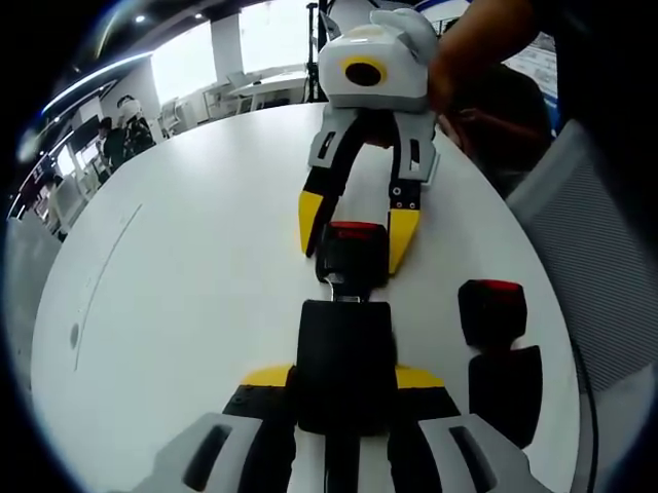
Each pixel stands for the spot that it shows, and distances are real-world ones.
- Euclidean point (511, 275)–point (350, 212): 175 mm
- depth to point (324, 162): 157 mm
- viewer distance to point (350, 212): 209 mm
- deeper object, point (511, 275) vs point (262, 355): point (511, 275)
- range offset point (212, 98) behind point (323, 293): 2498 mm
- distance camera to point (220, 129): 431 mm
- point (323, 293) to point (220, 129) dist: 548 mm
